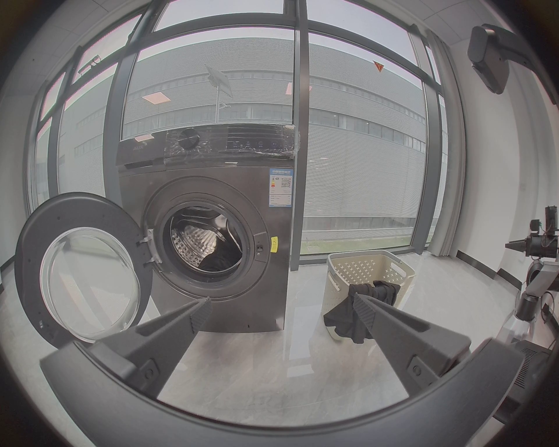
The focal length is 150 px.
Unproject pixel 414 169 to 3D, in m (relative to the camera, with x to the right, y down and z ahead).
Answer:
(1.364, -0.546, 1.154)

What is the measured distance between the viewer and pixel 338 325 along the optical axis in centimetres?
46.1

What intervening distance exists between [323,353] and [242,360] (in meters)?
0.344

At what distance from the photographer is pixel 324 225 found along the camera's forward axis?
1.215 metres

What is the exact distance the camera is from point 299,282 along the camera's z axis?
100.3cm

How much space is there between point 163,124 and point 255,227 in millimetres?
1134

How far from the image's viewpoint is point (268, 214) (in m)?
0.443

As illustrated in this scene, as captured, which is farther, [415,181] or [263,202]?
[415,181]

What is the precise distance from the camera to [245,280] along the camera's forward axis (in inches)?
20.12

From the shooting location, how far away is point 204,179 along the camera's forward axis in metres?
0.392

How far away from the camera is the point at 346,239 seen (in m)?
1.287

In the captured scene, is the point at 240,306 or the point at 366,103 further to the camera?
the point at 366,103

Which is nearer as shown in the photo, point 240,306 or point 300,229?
point 240,306

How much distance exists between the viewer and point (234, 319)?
561 mm

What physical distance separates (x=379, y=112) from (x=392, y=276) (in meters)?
1.285

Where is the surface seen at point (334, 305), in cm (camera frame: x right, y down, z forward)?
(23.4, 34.6, 57.0)

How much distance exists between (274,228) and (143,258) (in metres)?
0.445

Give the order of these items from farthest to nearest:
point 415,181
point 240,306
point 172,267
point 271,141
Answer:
point 415,181, point 240,306, point 172,267, point 271,141

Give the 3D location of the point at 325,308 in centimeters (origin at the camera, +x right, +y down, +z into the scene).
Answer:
(23.0, 42.4, 67.3)

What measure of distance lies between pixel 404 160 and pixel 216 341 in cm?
195.1

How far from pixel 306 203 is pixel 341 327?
85.9 cm

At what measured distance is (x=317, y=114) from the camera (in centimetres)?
92.8

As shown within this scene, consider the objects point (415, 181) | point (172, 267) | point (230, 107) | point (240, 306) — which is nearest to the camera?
point (172, 267)
